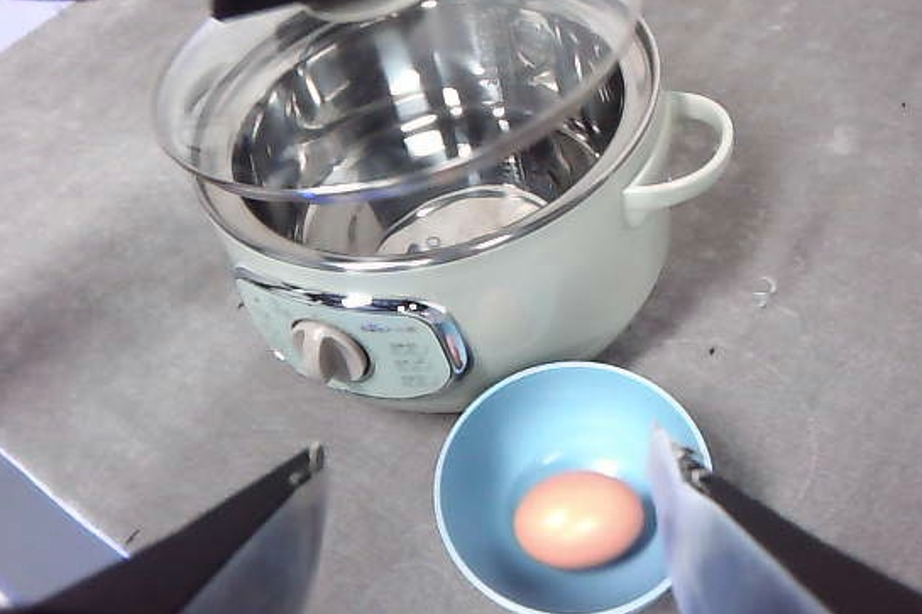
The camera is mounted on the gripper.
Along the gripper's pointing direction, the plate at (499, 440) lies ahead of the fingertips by 21 centimeters.
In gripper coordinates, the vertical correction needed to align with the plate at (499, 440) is 12 centimeters down.
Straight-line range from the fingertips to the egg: 22 centimeters.
